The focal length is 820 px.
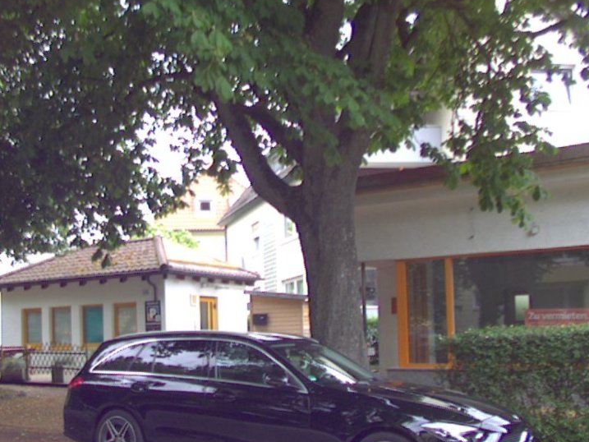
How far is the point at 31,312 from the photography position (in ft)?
75.0

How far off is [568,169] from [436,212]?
2.23m

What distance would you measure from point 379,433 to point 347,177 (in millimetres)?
4206

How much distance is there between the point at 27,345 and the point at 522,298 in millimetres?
13244

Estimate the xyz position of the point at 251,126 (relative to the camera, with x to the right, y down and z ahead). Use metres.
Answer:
(-0.61, -1.21, 11.22)

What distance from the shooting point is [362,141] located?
409 inches

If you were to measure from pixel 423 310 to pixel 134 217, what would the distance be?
5.91 metres

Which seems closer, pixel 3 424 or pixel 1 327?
pixel 3 424

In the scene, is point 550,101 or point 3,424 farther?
point 3,424

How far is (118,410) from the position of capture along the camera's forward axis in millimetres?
8078

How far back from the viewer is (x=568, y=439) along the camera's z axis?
8957mm

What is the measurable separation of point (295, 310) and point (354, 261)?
37.0 ft

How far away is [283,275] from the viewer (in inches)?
1248

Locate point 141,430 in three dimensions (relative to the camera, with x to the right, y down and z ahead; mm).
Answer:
(-1512, 2029, 7987)

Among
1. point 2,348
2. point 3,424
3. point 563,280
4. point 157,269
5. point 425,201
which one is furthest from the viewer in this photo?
point 2,348

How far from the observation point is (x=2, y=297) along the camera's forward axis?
76.4 feet

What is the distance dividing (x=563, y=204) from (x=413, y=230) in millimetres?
2426

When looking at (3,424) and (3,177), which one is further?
(3,177)

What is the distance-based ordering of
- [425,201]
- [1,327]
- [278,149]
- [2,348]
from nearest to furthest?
[278,149] → [425,201] → [2,348] → [1,327]

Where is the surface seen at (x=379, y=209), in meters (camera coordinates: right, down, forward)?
(1.49, -0.17, 15.81)

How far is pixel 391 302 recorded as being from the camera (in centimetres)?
1724

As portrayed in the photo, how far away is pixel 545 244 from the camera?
14.6m

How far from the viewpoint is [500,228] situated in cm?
1491
